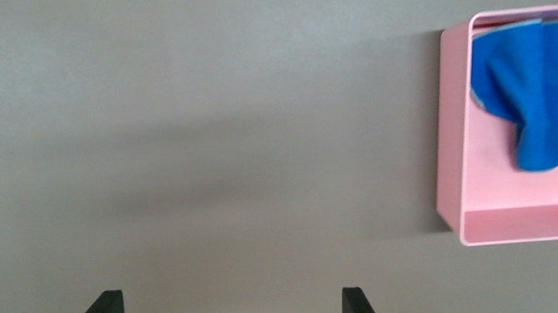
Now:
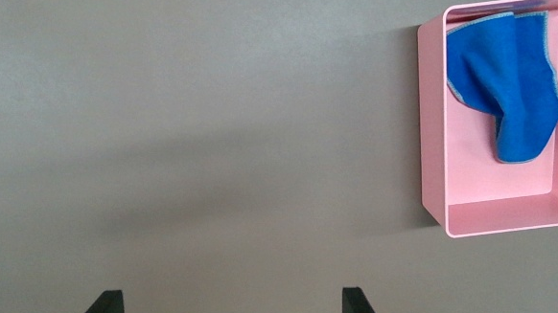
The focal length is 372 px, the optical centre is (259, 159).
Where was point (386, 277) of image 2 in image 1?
[397, 280]
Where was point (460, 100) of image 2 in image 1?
[481, 107]
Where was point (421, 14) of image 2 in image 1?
[446, 19]
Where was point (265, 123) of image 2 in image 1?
[282, 123]
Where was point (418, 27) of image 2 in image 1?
[442, 31]
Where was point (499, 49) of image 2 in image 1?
[525, 57]
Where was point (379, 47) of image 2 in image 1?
[401, 50]
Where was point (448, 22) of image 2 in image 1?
[474, 28]
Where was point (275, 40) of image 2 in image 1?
[296, 41]
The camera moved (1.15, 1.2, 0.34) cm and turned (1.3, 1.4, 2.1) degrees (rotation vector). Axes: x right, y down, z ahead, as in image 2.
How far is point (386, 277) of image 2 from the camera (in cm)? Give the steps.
Same point in image 1: (397, 280)
Lens distortion: small
Corrected for the turn = (397, 280) rotated by (-1.3, -1.4, -2.1) degrees = (392, 283)
Parallax in x = 392 - 386 = 6 px, too small to triangulate
Depth ~ 66.3 cm
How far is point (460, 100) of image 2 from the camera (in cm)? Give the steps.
Same point in image 1: (481, 107)
Lens distortion: small
Corrected for the turn = (481, 107) rotated by (-1.3, -1.4, -2.1) degrees = (466, 108)
Parallax in y = 108 - 100 = 8 px, too small to triangulate
Depth ~ 59.1 cm
